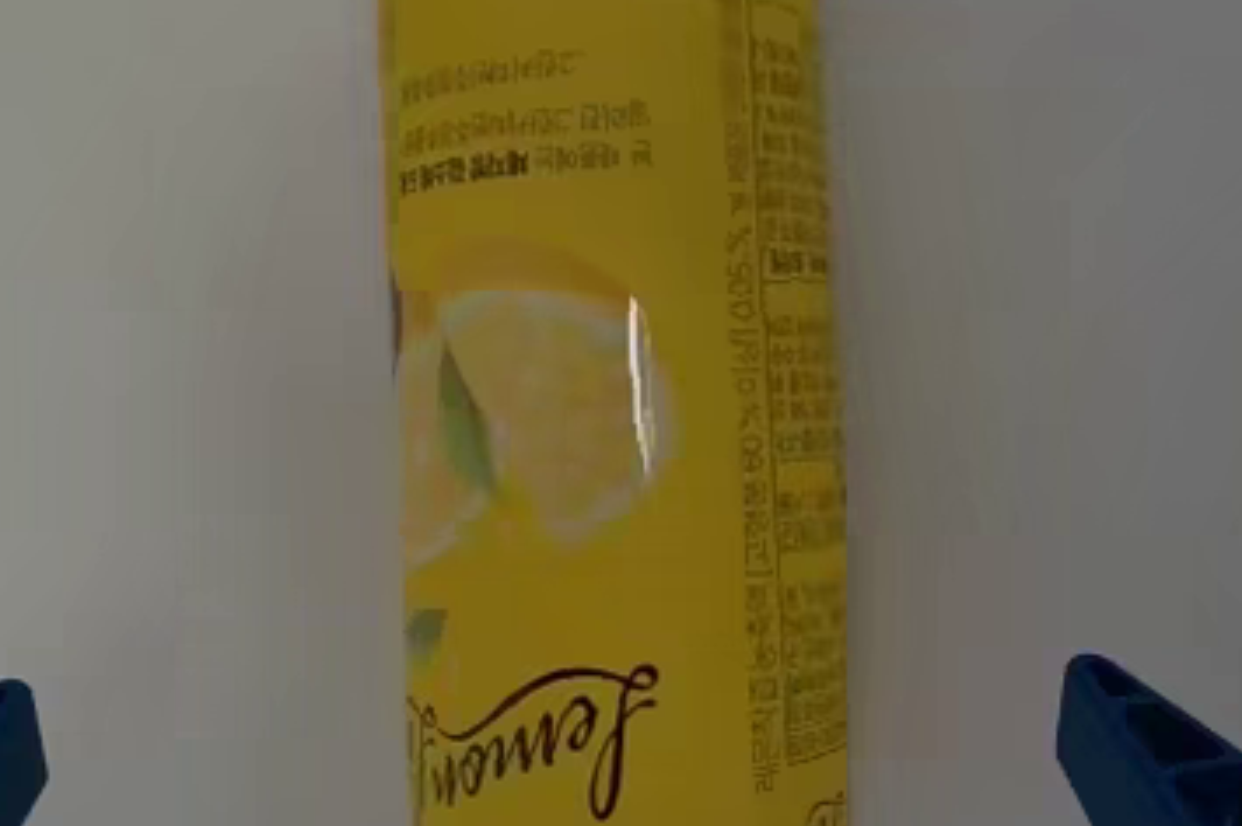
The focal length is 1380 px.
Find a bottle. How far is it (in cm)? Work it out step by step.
Pixel: (610, 190)
Endpoints: (404, 496), (841, 479)
Span in pixels = sqrt((841 - 404)^2 + (496 - 479)^2) = 437 px
Actual span: about 5.8 cm
Depth = focal length * actual span / span in pixels = 1380 * 5.8 / 437 = 18.3 cm
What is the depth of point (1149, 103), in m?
0.21
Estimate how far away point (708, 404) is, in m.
0.17
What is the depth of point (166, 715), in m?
0.24
